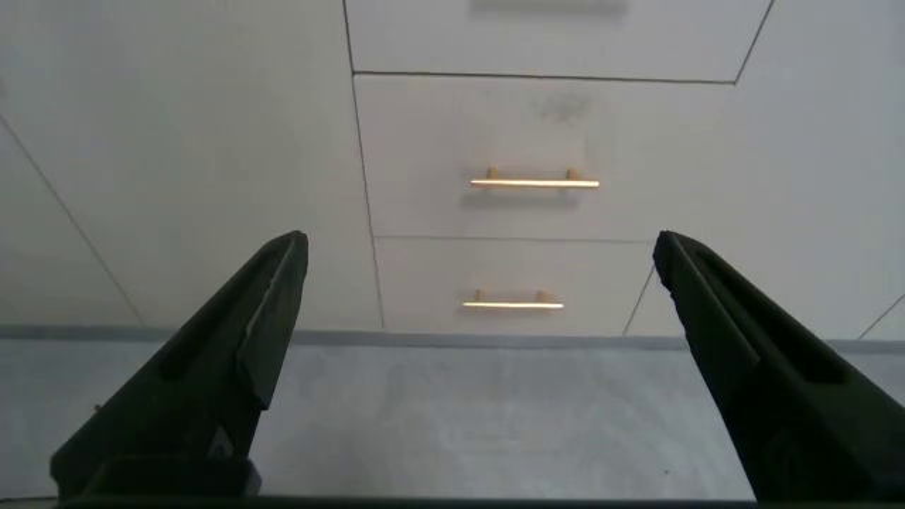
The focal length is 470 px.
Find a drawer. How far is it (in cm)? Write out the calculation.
Location: (639, 40)
Edges: (351, 41), (752, 41)
Apparent span = 752 - 351 = 401 px
True span ≈ 40.9 cm
Depth = focal length · true span / apparent span = 470 · 40.9 / 401 = 47.9 cm
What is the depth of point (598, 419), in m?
0.72
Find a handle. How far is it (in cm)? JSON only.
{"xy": [573, 183], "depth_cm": 57.5}
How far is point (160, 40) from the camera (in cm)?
46.1
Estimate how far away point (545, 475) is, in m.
0.66
